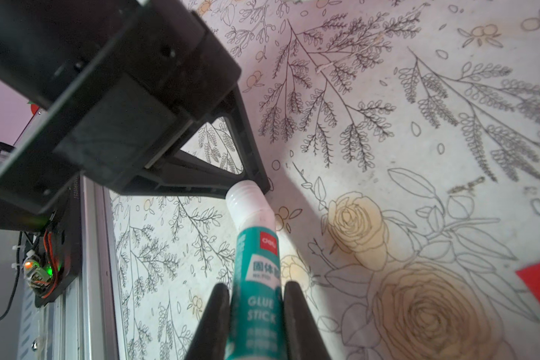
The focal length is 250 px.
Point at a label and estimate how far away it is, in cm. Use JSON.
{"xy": [257, 325], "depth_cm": 7.1}
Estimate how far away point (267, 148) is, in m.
0.161
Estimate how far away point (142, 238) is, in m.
0.208
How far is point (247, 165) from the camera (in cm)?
13.3
